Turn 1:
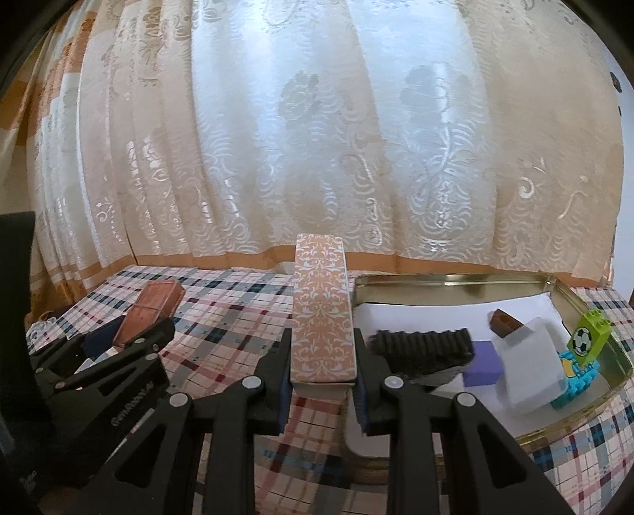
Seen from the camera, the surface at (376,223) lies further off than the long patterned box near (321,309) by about 22 centimetres.
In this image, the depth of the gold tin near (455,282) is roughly 25 centimetres.
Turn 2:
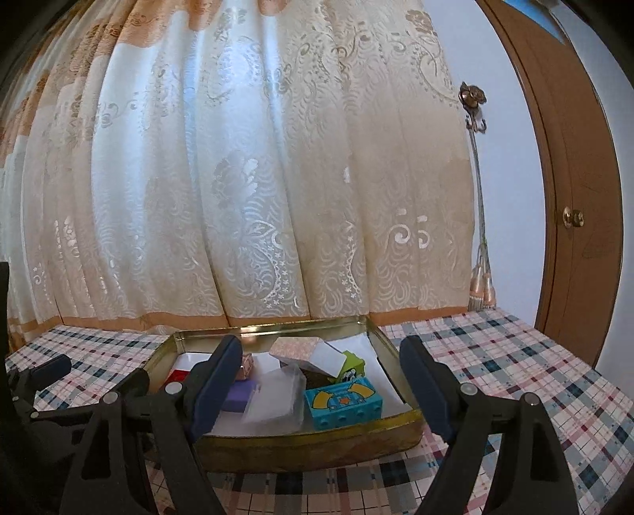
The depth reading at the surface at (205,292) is 39 centimetres.
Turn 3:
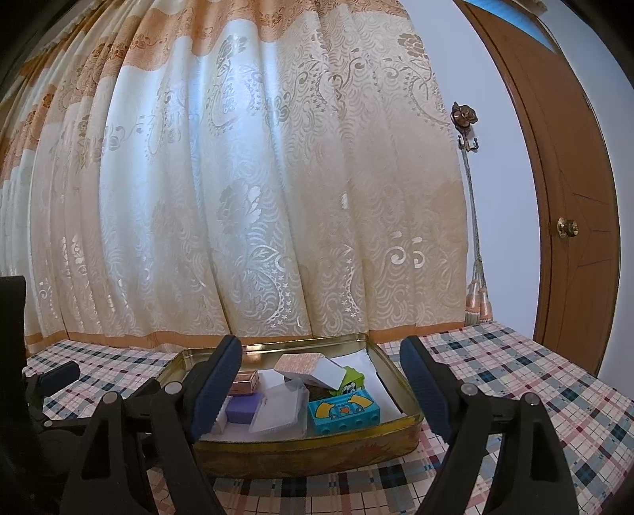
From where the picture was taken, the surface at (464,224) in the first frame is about 28 centimetres away.
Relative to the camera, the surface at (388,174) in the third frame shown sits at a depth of 35 centimetres.
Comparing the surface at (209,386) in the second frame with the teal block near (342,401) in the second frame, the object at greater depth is the teal block near (342,401) in the second frame.
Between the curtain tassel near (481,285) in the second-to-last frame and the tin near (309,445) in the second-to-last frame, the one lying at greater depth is the curtain tassel.
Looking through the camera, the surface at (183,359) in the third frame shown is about 31 centimetres away.
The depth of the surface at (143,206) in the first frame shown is 40 centimetres.
